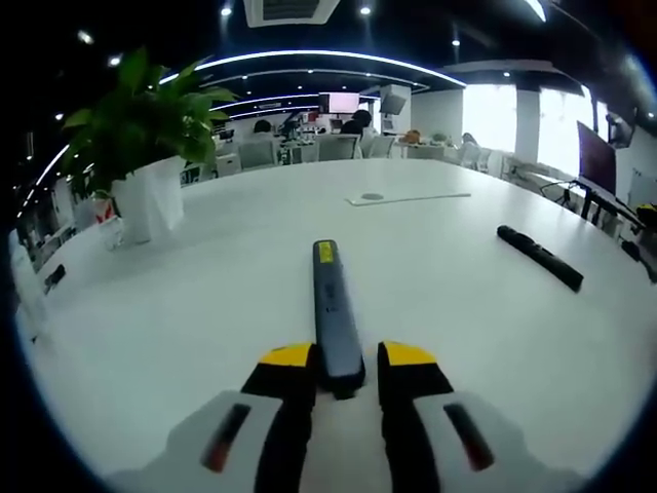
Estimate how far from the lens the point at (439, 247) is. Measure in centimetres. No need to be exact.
It's about 23 cm away.
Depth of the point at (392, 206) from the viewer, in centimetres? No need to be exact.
The point at (392, 206) sits about 34 cm away.
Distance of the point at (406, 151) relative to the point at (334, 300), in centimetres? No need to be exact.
Around 430 cm, point to point.
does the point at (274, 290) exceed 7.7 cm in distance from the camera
Yes
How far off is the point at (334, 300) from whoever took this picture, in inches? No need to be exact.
6 in.
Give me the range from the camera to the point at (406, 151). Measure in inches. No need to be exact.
Approximately 149 in.
